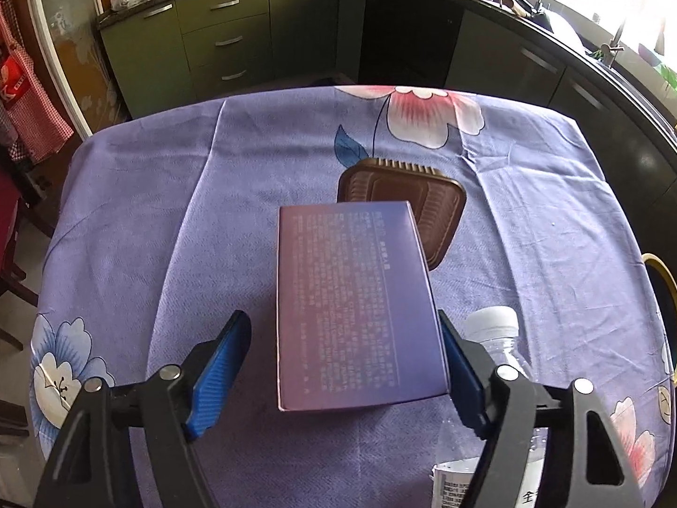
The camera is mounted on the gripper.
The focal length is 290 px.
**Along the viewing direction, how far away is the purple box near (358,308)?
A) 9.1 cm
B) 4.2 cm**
A)

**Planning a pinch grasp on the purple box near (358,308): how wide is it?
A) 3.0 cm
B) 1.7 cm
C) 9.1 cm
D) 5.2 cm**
D)

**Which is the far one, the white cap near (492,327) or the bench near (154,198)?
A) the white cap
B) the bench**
B)

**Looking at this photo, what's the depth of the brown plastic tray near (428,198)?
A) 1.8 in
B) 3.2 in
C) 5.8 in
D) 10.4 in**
C)

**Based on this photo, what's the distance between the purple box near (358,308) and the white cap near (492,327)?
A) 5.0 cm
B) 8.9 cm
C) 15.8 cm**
B)

